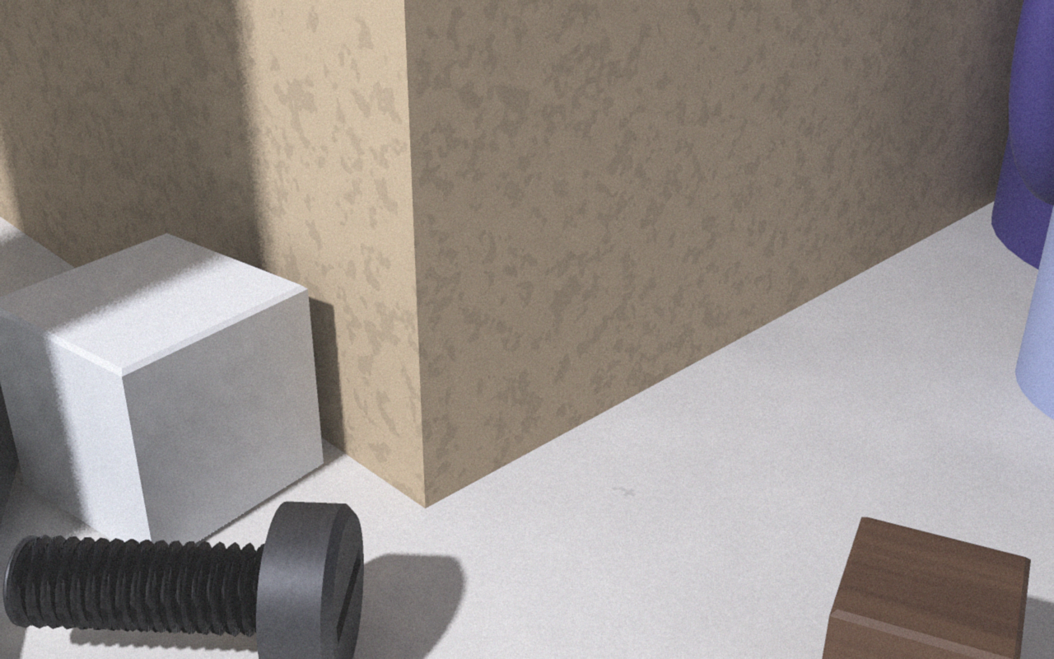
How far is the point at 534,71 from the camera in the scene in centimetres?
16.8

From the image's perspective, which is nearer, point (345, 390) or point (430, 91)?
point (430, 91)

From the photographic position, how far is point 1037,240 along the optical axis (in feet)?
0.864

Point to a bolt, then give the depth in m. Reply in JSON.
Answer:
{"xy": [204, 584], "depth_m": 0.145}

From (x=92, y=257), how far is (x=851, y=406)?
0.160 metres

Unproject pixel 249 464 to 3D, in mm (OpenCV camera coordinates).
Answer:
(-43, 21, 180)

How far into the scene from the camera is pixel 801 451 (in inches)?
7.85

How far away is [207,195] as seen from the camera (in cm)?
20.4

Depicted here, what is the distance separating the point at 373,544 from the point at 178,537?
0.094ft

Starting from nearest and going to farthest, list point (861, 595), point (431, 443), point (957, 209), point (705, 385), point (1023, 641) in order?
point (861, 595)
point (1023, 641)
point (431, 443)
point (705, 385)
point (957, 209)

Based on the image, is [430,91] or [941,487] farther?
[941,487]

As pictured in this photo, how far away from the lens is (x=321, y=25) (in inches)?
6.39

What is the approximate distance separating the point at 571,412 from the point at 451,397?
30mm

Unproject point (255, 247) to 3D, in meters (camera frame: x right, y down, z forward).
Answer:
(-0.046, -0.014, 0.197)

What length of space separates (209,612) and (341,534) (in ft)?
0.064

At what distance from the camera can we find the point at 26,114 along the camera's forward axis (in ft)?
0.830

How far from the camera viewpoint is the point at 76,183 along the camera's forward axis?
0.803 feet

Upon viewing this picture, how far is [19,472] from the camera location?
193 mm
